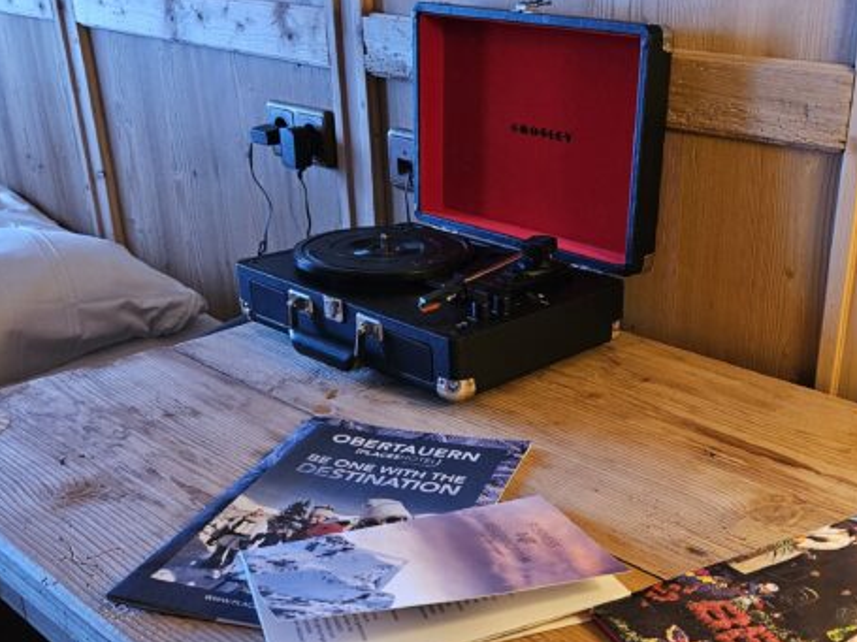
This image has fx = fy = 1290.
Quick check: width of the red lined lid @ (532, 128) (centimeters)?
37.0
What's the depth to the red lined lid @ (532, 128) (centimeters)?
144.1
